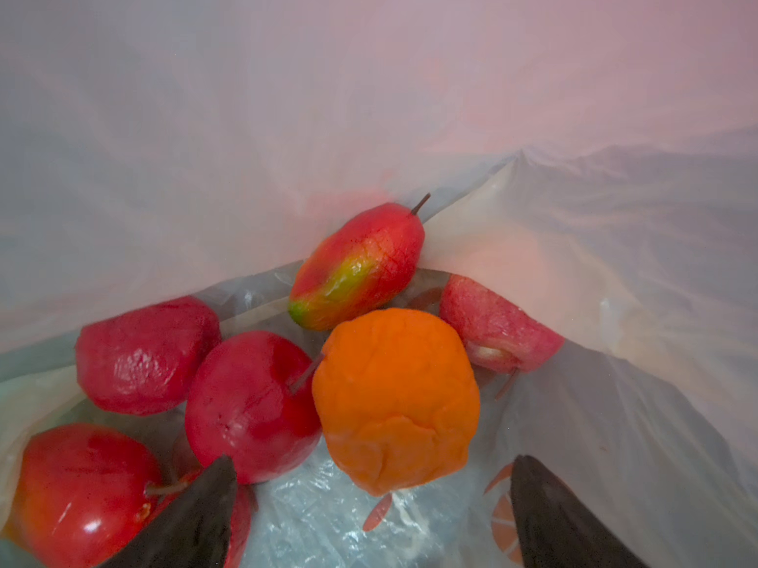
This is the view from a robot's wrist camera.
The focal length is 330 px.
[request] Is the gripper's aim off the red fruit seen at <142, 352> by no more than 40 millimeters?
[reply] No.
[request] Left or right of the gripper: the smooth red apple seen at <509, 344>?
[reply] Right.
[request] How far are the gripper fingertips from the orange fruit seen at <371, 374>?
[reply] 35 millimeters.
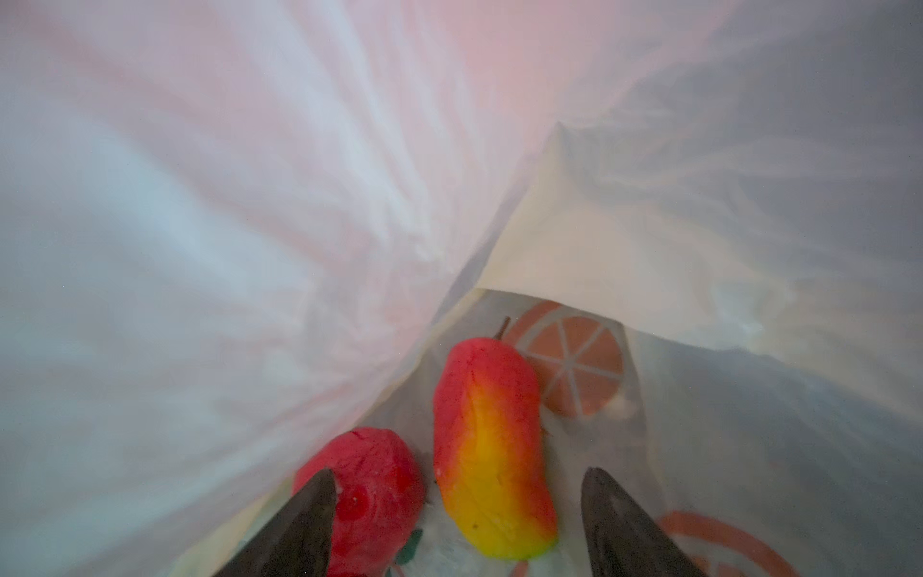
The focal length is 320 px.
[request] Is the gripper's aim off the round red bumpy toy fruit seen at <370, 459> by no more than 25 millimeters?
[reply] No.
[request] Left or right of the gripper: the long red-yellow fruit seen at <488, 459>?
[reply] Right.
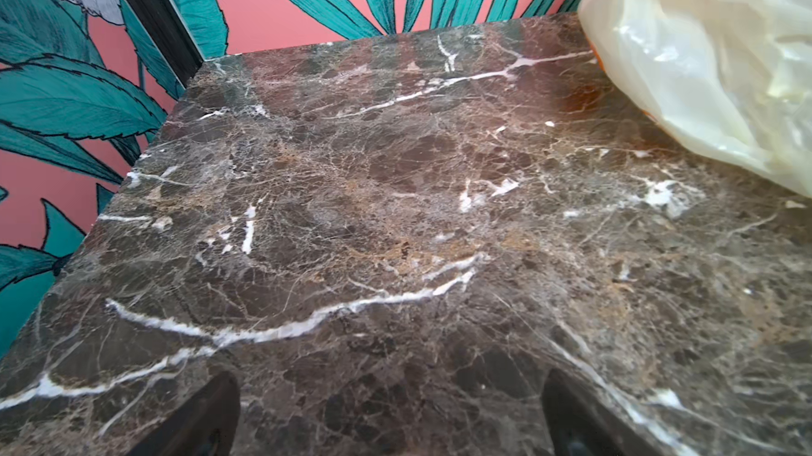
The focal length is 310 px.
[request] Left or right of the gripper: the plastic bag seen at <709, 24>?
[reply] Right.
